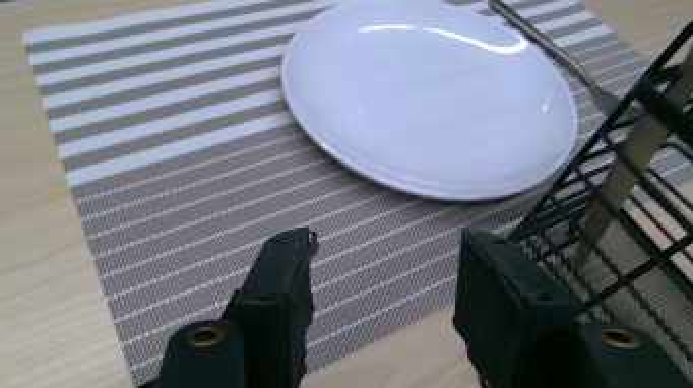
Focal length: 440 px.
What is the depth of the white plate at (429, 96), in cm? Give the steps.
Physical span ~ 19.7 cm
Edge pixels: (284, 56), (572, 142)
Span in the image = sqrt((572 - 284)**2 + (142 - 56)**2) = 301 px
Distance from the camera = focal length * physical span / span in the image = 440 * 19.7 / 301 = 28.8 cm
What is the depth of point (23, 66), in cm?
28.8
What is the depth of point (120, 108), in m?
0.277
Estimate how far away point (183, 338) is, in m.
0.070
